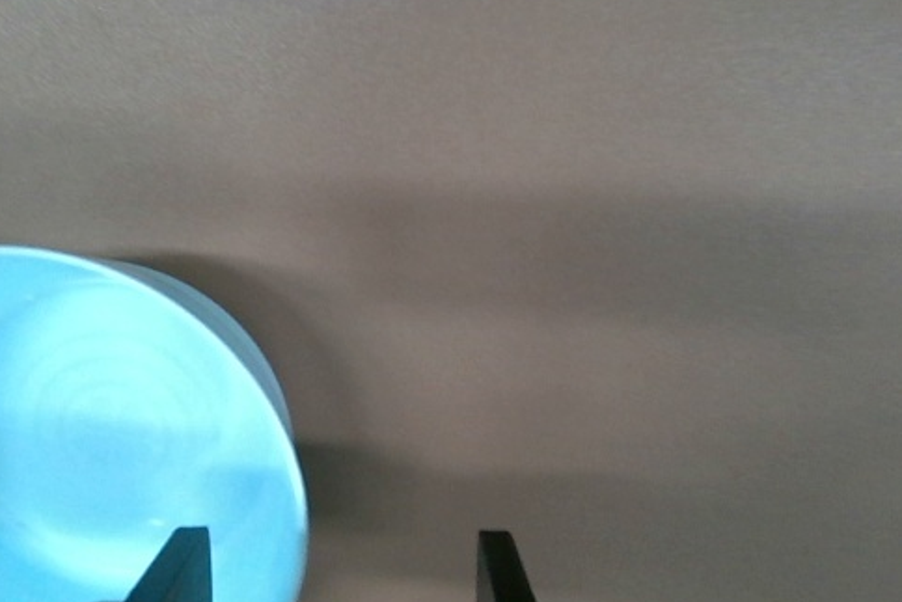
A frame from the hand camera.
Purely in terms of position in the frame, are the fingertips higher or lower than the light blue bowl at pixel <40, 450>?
Lower
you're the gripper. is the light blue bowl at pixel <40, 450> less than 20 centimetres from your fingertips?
Yes
